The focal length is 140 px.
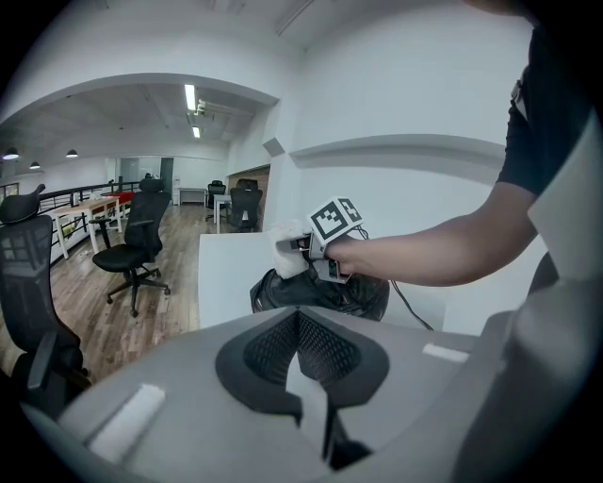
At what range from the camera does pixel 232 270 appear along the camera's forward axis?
0.46 metres

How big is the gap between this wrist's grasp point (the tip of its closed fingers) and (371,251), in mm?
171

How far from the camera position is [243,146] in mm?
3397

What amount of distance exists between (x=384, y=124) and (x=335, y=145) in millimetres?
453

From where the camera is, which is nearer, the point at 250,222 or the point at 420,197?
the point at 420,197

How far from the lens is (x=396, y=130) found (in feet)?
1.93

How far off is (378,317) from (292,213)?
62.25 inches

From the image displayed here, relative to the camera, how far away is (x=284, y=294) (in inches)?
13.59

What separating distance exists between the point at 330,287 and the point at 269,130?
6.108 ft

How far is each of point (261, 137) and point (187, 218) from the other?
294.9cm

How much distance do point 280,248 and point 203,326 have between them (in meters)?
0.25

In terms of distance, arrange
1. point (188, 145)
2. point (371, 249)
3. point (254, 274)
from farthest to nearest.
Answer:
point (188, 145)
point (254, 274)
point (371, 249)

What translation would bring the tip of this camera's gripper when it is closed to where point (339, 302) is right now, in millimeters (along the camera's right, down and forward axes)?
(94, 101, 212)

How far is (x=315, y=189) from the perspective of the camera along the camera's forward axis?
1402mm

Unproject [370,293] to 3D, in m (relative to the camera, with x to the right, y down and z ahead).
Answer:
(0.175, 0.132, 0.308)

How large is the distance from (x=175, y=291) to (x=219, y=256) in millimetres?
1191

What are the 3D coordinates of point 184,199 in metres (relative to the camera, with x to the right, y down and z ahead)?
(-4.200, -1.462, 4.366)

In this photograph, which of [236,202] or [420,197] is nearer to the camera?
[420,197]

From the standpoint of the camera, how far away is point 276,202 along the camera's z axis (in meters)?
1.67

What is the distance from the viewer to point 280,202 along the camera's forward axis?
164.3 cm

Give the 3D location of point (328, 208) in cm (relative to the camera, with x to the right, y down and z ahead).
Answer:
(5.4, -5.4, 24.3)

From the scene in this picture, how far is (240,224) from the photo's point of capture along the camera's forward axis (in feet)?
7.38

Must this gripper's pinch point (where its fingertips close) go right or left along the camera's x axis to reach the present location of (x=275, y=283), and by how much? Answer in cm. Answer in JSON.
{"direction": "left", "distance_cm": 6.8}

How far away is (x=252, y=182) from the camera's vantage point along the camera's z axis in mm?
2105

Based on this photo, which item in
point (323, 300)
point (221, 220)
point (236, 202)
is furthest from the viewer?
point (221, 220)

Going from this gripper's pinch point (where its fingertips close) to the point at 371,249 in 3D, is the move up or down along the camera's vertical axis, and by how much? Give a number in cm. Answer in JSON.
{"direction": "up", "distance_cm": 3.5}

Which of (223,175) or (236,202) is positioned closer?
(236,202)
